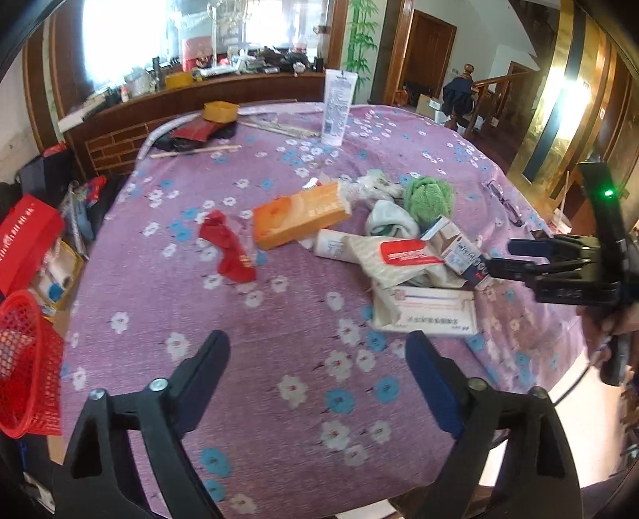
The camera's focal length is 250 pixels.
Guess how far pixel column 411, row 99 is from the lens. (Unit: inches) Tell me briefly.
About 132.6 in.
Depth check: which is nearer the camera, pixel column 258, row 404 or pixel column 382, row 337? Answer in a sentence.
The closer one is pixel column 258, row 404.
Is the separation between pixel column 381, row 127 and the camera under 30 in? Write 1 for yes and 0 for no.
1
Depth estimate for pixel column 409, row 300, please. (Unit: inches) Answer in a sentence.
It's roughly 8.9 in from the lens.
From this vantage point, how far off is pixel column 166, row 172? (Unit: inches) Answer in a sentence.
I'd estimate 13.9 in.
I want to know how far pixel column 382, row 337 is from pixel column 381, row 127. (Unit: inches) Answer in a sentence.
That's roughly 23.2 in.
